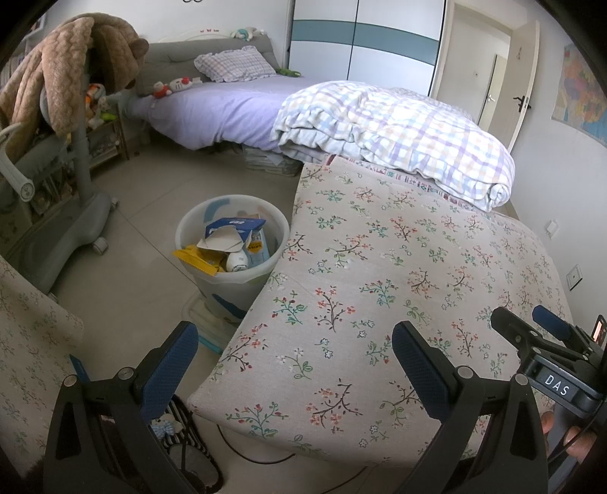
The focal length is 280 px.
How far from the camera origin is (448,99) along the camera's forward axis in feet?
7.160

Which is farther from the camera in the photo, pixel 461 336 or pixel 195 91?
pixel 195 91

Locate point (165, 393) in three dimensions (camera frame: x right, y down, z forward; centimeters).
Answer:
(-4.6, 4.8, 6.2)

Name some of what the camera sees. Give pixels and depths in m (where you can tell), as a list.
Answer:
- white plastic trash bin [197,228]: 0.397 m
- brown blanket [57,76]
- yellow wrapper [197,260]: 0.297 m
- floral mattress [398,266]: 0.327 m
- small white bottle [237,261]: 0.327 m
- purple bed [220,110]: 0.783 m

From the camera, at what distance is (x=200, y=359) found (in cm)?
48.8

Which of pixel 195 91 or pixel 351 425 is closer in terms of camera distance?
pixel 351 425

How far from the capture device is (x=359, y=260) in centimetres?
32.4

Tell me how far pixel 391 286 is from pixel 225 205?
32.0 cm

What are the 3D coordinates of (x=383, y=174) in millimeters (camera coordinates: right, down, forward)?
(209, -200, 517)

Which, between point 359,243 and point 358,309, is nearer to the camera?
point 358,309

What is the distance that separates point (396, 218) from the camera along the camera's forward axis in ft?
1.333

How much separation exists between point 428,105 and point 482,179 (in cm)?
35.0

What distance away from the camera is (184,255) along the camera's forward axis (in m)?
0.296

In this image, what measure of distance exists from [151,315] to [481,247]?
2.732 ft

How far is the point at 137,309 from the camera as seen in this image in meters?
0.549

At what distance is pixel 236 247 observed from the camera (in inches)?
13.39

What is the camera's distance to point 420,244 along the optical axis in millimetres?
368

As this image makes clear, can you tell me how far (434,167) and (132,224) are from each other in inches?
41.27
